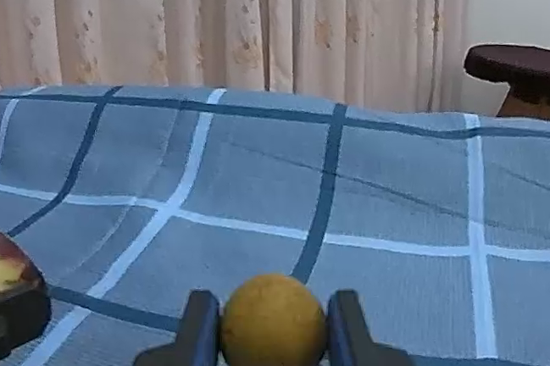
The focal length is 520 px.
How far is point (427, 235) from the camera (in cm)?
32.6
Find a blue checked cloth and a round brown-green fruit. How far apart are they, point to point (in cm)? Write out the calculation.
Blue checked cloth: at (530, 256), depth ≈ 29.7 cm
Round brown-green fruit: at (272, 317), depth ≈ 11.0 cm
Difference across the image ≈ 16.7 cm
Depth difference = 29.7 - 11.0 = 18.7 cm
Straight-line distance = √(difference across the image² + depth difference²) = √(16.7² + 18.7²) = 25.1 cm
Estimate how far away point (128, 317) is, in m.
0.263
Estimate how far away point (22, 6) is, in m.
1.035
